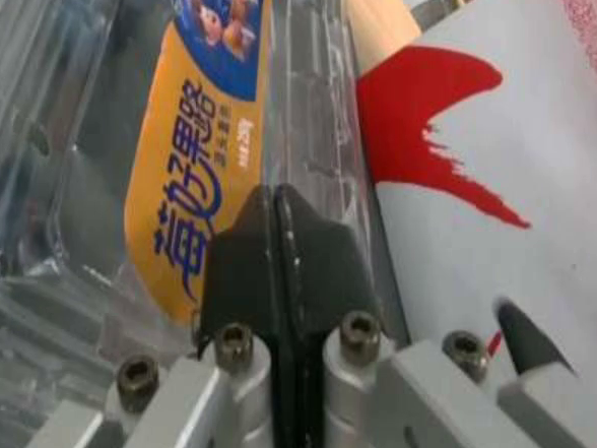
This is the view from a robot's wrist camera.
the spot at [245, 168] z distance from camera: 15.8 cm.
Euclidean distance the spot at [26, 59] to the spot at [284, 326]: 9.8 cm.
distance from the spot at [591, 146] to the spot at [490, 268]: 6.9 cm.
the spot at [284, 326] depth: 10.6 cm.
